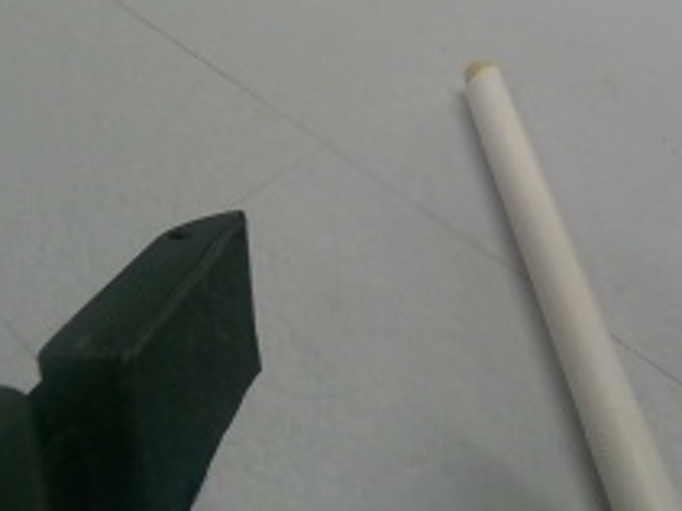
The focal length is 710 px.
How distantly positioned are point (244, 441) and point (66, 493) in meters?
0.081

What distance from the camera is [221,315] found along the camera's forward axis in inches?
3.54

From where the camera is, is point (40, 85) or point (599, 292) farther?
point (40, 85)

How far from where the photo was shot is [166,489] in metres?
0.076

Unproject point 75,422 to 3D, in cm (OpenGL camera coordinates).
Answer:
(-2.4, -1.5, -7.1)

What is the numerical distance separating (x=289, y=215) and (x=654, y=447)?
106 mm

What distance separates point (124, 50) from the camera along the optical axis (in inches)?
9.33

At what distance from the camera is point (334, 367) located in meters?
0.162

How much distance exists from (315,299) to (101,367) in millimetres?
106

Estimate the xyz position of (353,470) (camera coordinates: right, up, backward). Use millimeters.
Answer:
(3, -44, -147)

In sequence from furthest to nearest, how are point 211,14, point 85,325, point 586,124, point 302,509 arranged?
point 211,14 > point 586,124 > point 302,509 > point 85,325

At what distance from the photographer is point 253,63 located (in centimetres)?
23.1

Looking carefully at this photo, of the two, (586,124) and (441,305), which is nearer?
(441,305)

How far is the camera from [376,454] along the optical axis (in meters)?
0.149

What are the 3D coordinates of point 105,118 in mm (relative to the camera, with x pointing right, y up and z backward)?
(-68, 41, -216)

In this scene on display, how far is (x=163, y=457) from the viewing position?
7.5 cm

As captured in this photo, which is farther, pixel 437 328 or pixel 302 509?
pixel 437 328

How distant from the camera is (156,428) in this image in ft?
0.241

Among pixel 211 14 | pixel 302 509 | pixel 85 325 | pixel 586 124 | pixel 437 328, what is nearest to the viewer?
pixel 85 325

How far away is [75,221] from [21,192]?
0.065 ft

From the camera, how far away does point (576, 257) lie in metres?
0.168

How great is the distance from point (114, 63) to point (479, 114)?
0.388ft
